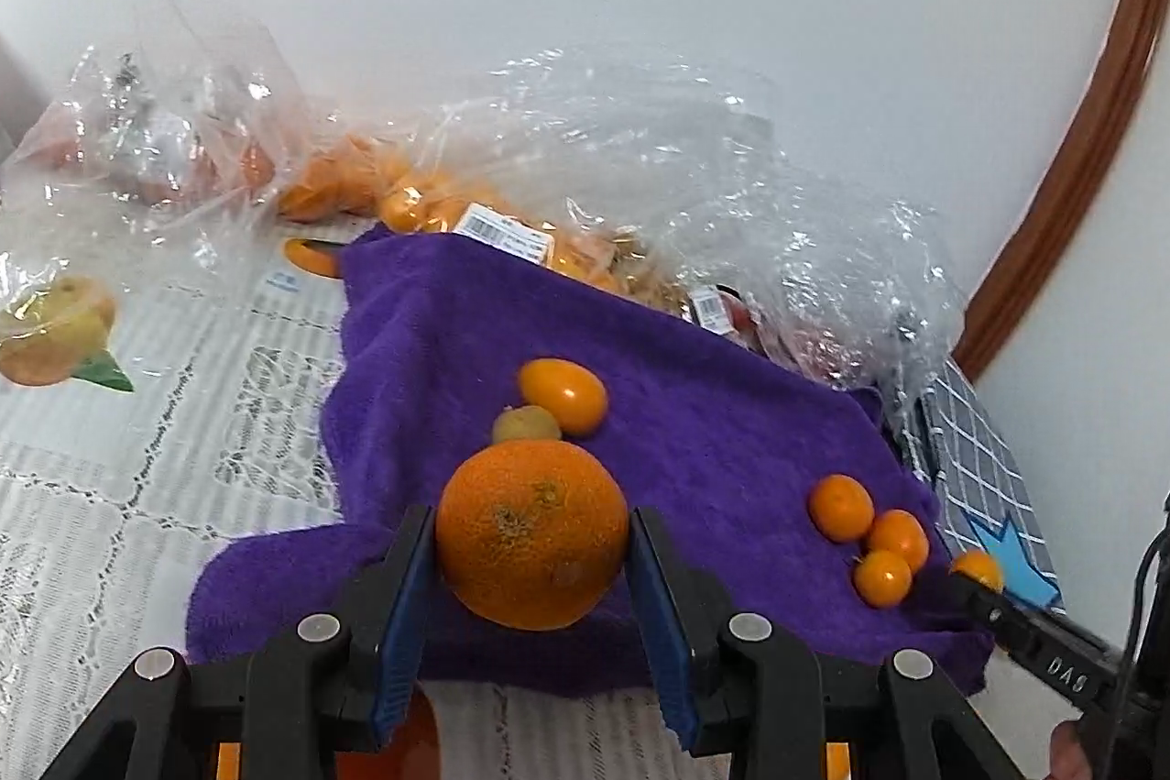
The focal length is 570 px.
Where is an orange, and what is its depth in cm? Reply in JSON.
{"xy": [529, 520], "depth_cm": 10.5}
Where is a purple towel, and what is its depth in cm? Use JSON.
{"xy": [716, 437], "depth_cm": 31.5}
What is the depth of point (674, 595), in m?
0.087
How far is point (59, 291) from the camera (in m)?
0.177
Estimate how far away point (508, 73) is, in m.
0.352
